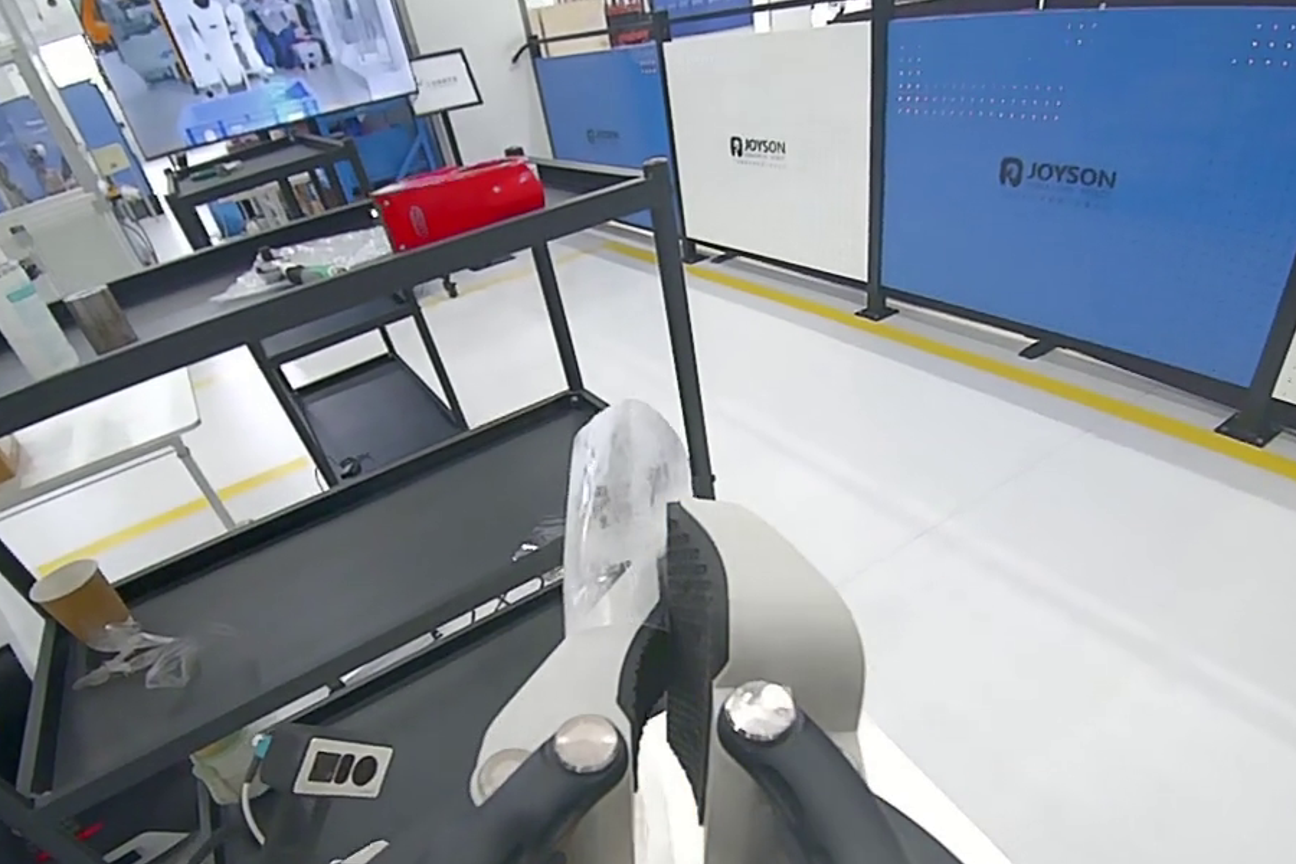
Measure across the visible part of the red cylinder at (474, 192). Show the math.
Real size ≈ 14.4 cm
Edge pixels: (383, 222), (537, 173)
Size in the image = √((537 − 383)² + (222 − 173)²) = 162 px
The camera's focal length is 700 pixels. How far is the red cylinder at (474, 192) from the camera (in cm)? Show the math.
Depth = focal length × real size ÷ size in the image = 700 × 14.4 ÷ 162 = 62.2 cm
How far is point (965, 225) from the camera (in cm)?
234.8
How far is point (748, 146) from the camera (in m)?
2.880
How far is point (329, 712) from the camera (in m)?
1.108
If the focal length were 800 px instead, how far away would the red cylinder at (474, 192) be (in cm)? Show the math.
Depth = focal length × real size ÷ size in the image = 800 × 14.4 ÷ 162 = 71.1 cm
